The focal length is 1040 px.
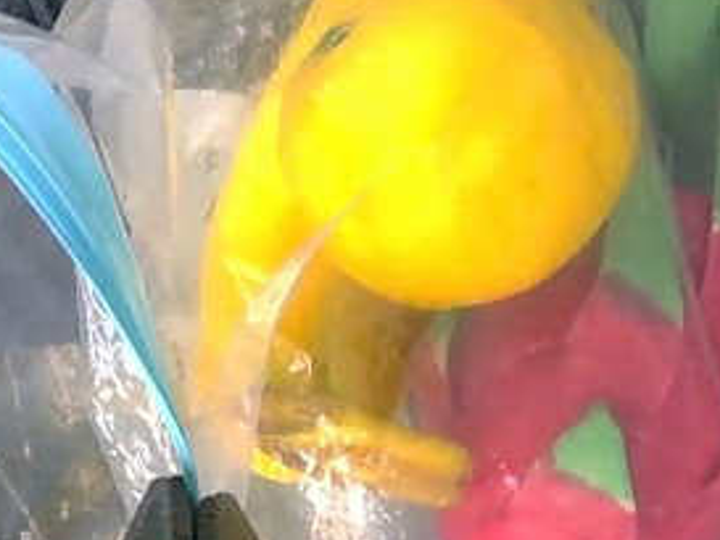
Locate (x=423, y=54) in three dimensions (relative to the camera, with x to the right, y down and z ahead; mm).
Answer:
(12, -45, 228)

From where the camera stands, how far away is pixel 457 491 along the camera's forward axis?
255 mm

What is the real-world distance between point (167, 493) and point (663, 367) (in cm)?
15.0

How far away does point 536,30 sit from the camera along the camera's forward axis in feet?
0.77

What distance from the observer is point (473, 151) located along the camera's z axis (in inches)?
8.94

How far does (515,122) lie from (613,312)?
5.2 centimetres

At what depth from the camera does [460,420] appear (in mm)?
250

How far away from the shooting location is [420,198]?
225 mm

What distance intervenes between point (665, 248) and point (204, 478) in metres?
0.15

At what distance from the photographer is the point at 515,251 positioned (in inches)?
9.08

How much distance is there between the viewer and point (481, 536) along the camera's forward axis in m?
0.26

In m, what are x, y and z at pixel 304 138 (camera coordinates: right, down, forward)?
(-0.012, -0.027, 0.222)

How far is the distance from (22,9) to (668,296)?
232 millimetres

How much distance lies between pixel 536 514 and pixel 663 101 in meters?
0.10

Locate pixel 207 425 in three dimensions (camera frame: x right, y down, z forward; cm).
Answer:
(-2.2, 2.2, 14.6)

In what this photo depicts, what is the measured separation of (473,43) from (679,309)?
0.08m

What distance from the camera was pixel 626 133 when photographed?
240 mm

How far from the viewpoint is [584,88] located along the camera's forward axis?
235mm
